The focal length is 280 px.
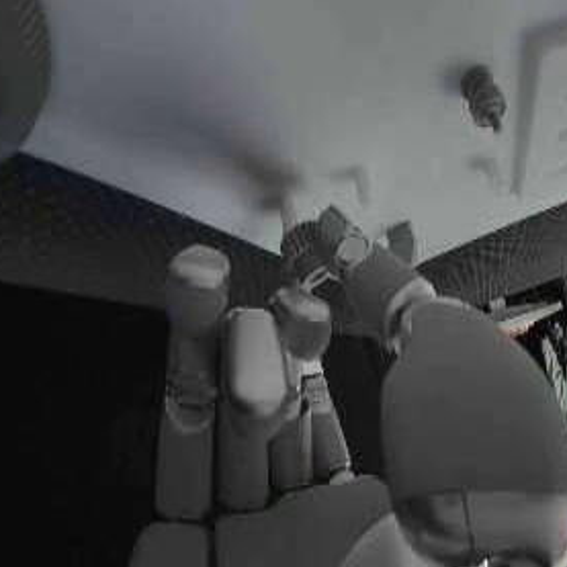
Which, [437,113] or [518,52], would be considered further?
[437,113]

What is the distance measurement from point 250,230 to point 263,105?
0.246ft

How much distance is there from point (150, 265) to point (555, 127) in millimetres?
240

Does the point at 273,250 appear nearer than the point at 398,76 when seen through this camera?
No

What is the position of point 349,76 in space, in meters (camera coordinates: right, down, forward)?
(0.019, -0.057, 0.084)

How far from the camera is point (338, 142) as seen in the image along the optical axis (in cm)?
11.0

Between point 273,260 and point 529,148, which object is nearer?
point 529,148

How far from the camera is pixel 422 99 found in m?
0.090

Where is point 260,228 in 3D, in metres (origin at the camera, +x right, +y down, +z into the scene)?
(-0.013, -0.026, 0.162)

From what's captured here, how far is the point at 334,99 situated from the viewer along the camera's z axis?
0.092m

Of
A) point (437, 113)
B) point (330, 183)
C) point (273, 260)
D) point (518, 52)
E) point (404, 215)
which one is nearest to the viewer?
point (518, 52)

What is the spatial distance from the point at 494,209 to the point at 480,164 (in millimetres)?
65

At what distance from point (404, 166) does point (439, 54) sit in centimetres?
5.5

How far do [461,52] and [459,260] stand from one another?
0.760ft

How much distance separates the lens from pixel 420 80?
8.3 cm

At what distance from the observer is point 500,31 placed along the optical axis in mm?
60

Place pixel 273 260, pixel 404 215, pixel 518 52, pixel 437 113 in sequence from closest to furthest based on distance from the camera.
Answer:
pixel 518 52
pixel 437 113
pixel 404 215
pixel 273 260

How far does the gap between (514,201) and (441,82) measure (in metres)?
0.132

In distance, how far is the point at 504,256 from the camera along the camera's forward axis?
0.257 metres

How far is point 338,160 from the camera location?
0.120 metres

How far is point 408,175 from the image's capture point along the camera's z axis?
0.130m

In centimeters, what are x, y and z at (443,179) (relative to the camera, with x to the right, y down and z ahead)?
(8.7, -5.0, 13.3)

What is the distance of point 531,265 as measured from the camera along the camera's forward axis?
29.8 centimetres
